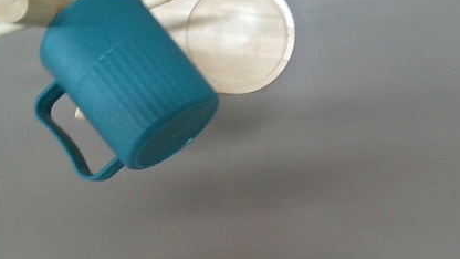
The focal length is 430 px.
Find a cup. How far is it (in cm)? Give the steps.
Location: (110, 57)
Opposite edges: (54, 19), (166, 157)
Apparent size = sqrt((166 - 54)**2 + (157 - 19)**2) = 178 px
Physical size ~ 11.4 cm
Depth = focal length * physical size / apparent size = 430 * 11.4 / 178 = 27.5 cm
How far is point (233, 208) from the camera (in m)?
0.551
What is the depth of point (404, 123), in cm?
52.4
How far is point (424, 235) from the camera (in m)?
0.552
